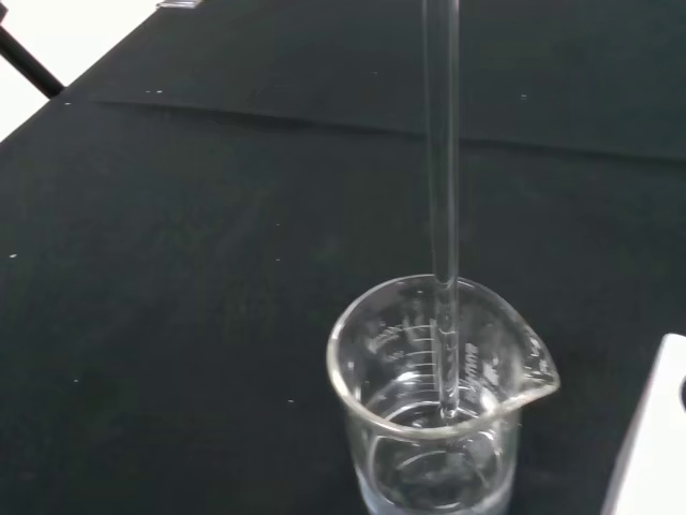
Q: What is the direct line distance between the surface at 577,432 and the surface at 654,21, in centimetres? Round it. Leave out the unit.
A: 39
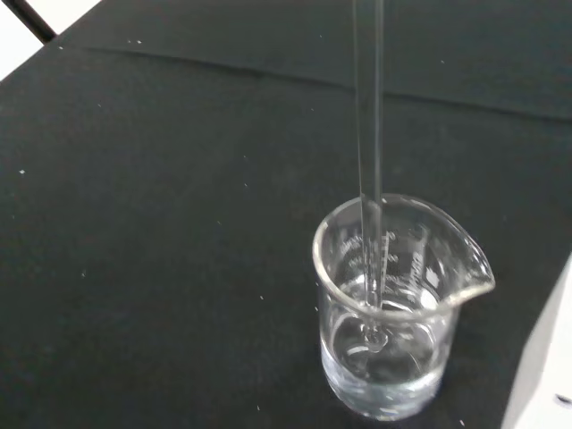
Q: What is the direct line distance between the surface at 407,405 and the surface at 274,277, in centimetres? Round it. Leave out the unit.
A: 11
